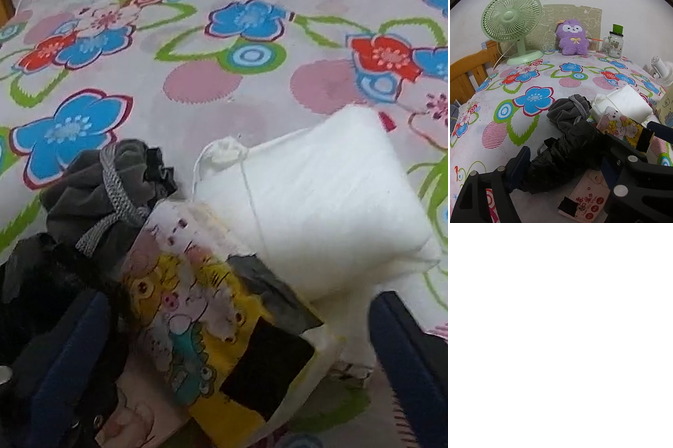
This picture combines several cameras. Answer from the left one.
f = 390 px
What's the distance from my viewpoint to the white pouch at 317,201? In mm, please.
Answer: 134 millimetres
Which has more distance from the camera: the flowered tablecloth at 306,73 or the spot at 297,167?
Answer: the flowered tablecloth at 306,73
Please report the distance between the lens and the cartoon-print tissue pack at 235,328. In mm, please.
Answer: 108 millimetres
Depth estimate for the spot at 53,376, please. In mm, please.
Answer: 78 millimetres
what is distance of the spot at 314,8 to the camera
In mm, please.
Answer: 302 millimetres
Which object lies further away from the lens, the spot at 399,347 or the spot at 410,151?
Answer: the spot at 410,151
